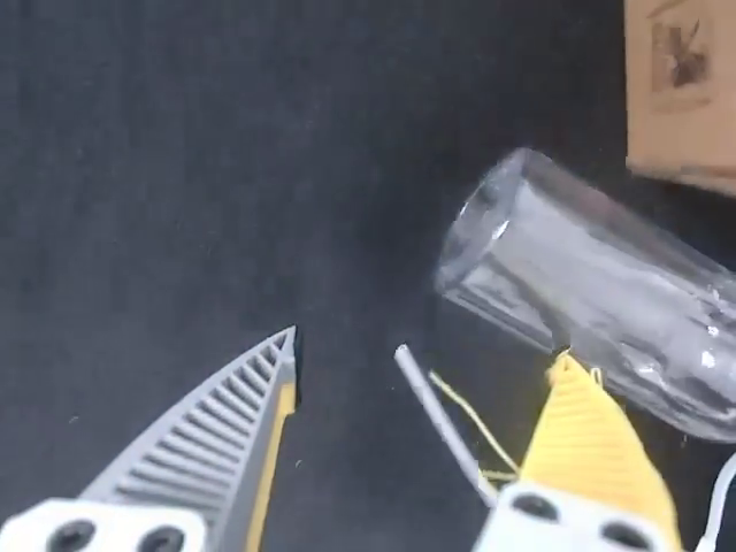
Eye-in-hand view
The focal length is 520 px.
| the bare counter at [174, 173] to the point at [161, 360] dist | 61 mm |
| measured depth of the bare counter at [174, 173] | 156 mm |
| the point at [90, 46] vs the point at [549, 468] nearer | the point at [549, 468] |
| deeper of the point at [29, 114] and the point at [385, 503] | the point at [385, 503] |
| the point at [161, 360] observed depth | 170 mm |
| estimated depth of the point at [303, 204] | 156 mm |
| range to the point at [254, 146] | 153 mm |
